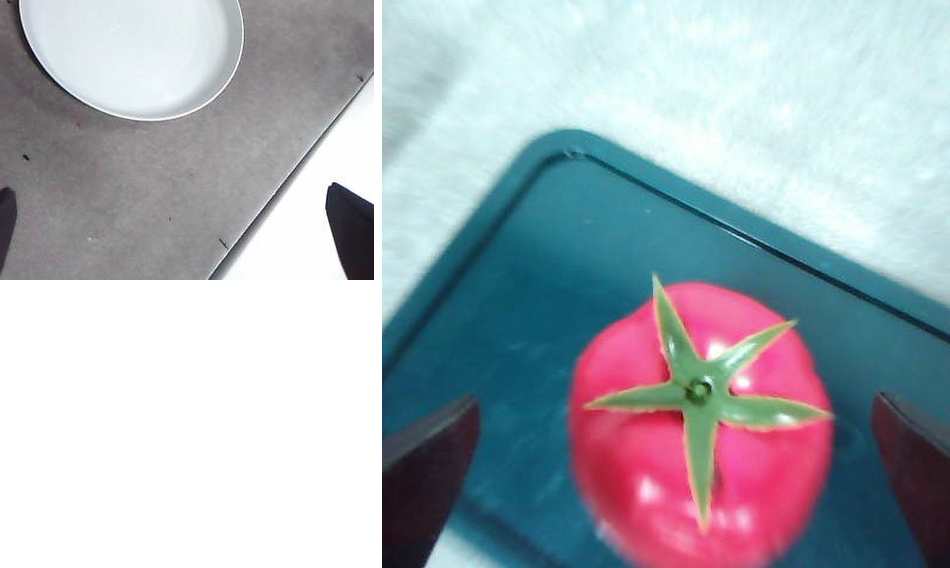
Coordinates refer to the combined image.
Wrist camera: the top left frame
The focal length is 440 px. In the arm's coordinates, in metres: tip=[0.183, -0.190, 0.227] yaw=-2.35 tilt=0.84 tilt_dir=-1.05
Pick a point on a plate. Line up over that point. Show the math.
Plate: pixel (131, 18)
Where the gripper would land: (88, 259)
Error right in the picture: about 0.020 m
Error up in the picture: about 0.188 m
Picture right, in the arm's axes = (cos(yaw), sin(yaw)) = (cos(-2.35), sin(-2.35)) = (-0.703, -0.711)
Picture up, in the arm's axes = (-sin(yaw), cos(yaw)) = (0.711, -0.703)
Move = error right * picture right + error up * picture up = 0.020 * (-0.703, -0.711) + 0.188 * (0.711, -0.703) = (0.120, -0.146) m
Target = tip + move = (0.183, -0.190) + (0.120, -0.146) = (0.303, -0.336) m
Distance to move = sqrt(0.120^2 + (-0.146)^2) = 0.189 m
Lined up to begin with (within 0.02 m)? 0.189 >= 0.02, so no
